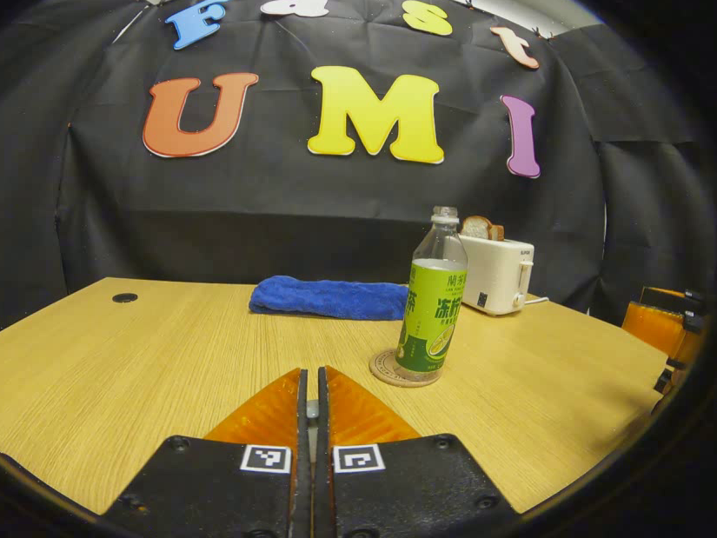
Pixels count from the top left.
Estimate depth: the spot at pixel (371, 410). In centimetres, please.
10.5 centimetres
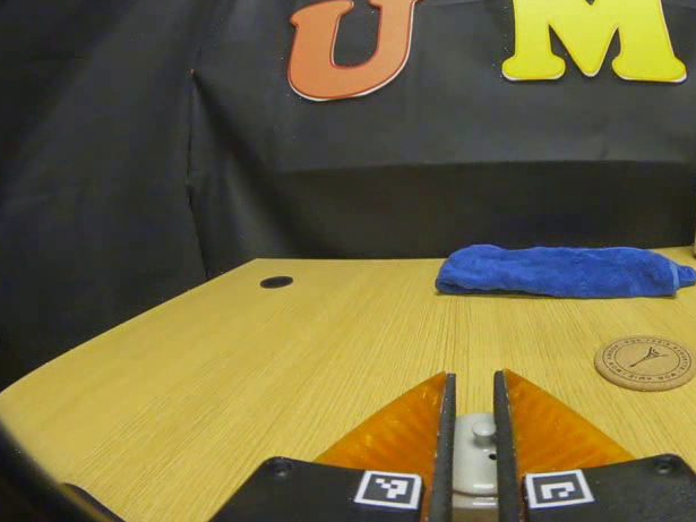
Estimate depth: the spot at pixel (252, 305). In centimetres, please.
47.2 centimetres
